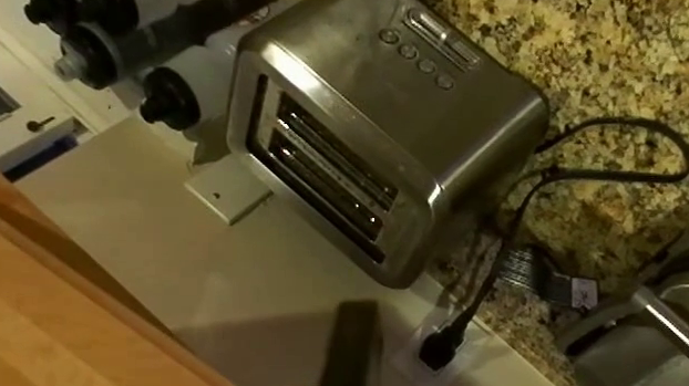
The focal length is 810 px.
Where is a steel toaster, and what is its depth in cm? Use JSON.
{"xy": [388, 123], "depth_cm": 73.5}
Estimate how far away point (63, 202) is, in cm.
84.2
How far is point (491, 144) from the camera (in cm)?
77.3
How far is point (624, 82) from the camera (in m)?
0.768
